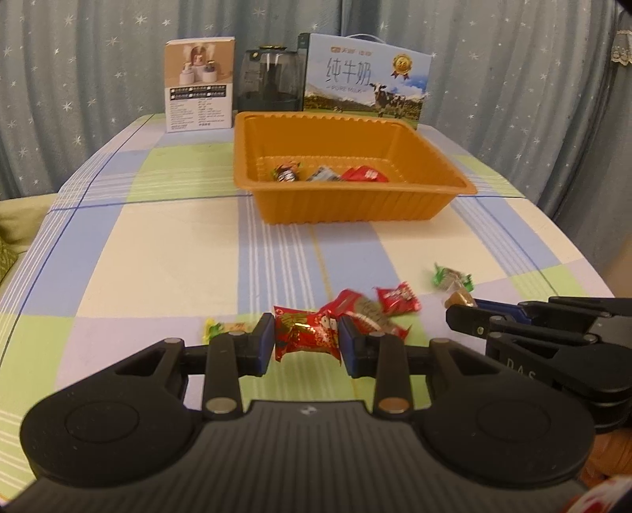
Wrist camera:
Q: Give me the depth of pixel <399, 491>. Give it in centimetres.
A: Maybe 3.6 cm.
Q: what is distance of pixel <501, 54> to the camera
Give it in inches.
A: I'd say 26.9 in.
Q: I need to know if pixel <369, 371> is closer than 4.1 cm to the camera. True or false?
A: false
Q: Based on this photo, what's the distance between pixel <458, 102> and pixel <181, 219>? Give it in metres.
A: I get 0.891 m.
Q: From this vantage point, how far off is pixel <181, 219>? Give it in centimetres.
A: 30.0 cm from the camera.
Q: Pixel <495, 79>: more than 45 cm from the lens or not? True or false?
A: true
